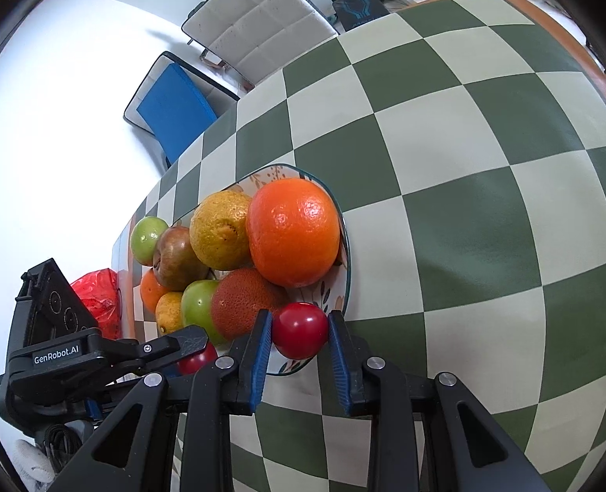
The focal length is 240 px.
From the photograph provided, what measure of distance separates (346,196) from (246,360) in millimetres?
132

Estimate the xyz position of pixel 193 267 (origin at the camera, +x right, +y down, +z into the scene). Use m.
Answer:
(-0.103, 0.020, 0.212)

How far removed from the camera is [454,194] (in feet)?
0.41

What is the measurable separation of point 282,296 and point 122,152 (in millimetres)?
1094

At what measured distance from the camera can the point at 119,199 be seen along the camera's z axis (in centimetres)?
75.6

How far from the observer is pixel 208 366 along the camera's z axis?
72mm

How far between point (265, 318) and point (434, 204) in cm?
11.9

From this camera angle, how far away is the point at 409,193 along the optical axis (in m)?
0.14

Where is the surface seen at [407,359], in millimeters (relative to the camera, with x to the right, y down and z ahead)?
(66, 70, 128)

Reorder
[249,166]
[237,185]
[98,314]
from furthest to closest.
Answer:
[98,314], [249,166], [237,185]

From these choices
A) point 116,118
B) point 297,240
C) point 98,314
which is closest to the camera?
point 297,240

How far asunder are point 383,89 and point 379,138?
0.05 metres

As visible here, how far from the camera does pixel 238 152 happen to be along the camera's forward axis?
0.848 feet

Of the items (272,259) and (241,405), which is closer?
(241,405)

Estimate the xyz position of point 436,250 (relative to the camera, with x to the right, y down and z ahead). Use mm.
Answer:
(80, 2, 130)

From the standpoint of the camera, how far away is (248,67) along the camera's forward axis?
73.0 centimetres

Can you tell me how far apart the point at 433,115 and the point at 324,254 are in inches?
5.14

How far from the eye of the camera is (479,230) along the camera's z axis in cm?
11.5

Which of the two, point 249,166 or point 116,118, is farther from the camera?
point 116,118

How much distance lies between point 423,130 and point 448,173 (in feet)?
0.12

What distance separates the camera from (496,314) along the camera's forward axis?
0.332 feet

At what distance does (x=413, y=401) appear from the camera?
0.196 ft

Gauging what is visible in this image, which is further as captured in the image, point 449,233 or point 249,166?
point 249,166
